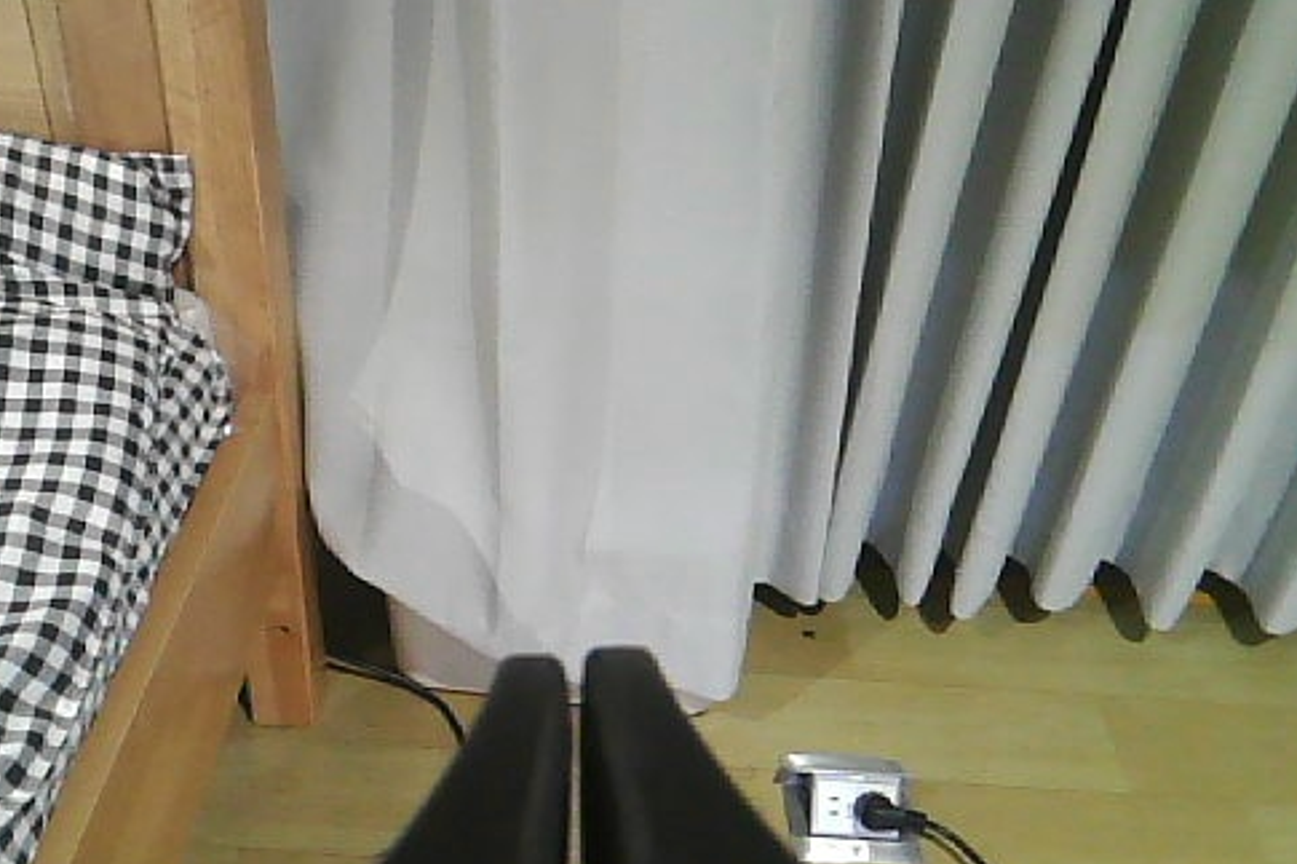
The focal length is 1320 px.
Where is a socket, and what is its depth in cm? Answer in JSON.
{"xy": [824, 787], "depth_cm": 125.7}
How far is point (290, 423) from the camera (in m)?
1.120
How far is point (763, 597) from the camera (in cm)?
151.7
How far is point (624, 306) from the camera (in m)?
1.110
